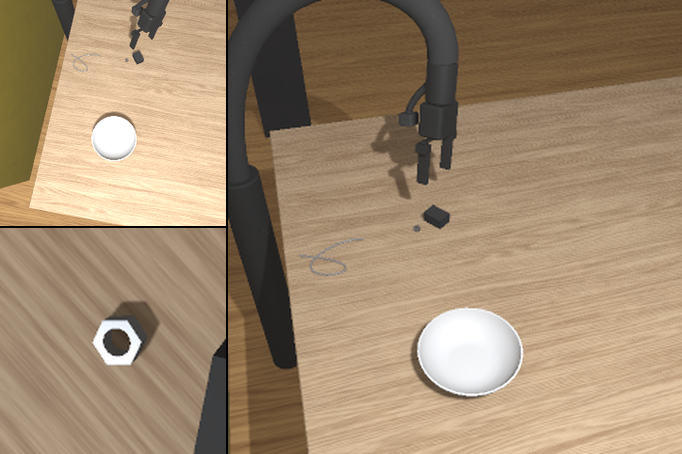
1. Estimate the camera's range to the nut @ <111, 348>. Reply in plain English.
The depth is 8.2 in.
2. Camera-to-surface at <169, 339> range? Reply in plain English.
Depth: 8.1 in.
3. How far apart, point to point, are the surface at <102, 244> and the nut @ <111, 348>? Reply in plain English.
It comes to 1.2 in.
